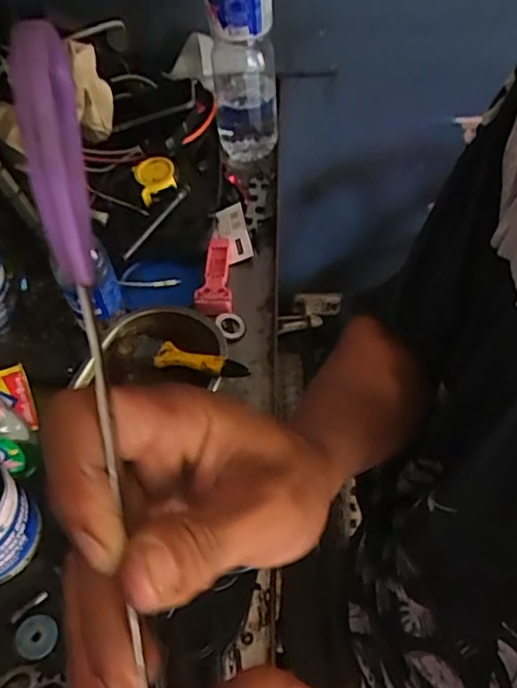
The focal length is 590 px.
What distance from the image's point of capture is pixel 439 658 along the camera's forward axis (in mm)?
357

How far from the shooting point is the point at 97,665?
15.8 cm

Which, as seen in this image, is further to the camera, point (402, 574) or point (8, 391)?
point (8, 391)

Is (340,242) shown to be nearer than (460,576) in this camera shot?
No

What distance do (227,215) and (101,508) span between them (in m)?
0.707

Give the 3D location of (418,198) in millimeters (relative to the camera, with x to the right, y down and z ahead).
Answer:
(316, -282, 1197)

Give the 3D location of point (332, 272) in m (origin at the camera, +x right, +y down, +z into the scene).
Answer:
(0.172, -0.161, 1.391)

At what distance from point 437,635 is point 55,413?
0.975 feet

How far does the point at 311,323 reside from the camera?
4.751 ft

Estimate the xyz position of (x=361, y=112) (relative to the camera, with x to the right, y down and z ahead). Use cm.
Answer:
(17.7, -39.2, 105.7)

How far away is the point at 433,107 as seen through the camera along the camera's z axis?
3.692 ft

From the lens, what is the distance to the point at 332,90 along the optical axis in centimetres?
99.8

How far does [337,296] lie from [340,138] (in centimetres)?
47.8

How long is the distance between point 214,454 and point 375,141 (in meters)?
1.006

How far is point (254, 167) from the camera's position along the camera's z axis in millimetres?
953

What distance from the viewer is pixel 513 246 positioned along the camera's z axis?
27.2cm

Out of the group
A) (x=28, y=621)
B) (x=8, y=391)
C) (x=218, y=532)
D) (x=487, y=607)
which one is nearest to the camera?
(x=218, y=532)

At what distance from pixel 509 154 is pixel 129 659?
0.262m

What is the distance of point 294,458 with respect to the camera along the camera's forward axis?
0.713 feet

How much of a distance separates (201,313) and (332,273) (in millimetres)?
706

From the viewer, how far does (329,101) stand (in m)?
1.002

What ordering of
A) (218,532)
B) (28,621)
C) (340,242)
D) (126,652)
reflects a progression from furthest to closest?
(340,242) → (28,621) → (218,532) → (126,652)

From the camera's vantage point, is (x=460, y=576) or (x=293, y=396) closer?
(x=460, y=576)
